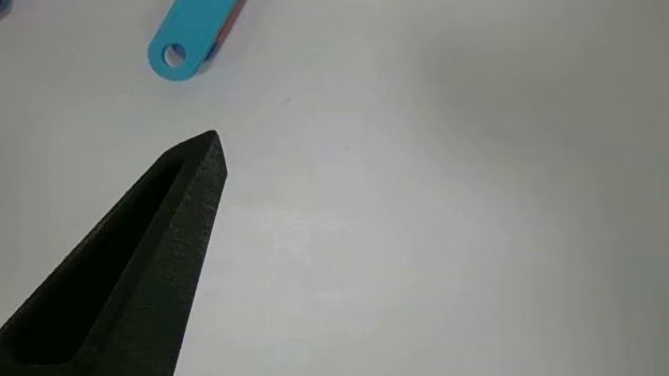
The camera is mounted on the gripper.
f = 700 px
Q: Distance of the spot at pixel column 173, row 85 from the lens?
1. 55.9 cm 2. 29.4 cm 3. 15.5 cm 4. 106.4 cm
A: 2.
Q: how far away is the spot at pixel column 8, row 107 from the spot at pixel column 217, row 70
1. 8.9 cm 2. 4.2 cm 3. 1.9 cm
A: 1.
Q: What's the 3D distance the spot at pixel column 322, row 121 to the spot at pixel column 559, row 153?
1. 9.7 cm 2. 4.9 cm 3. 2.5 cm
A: 1.
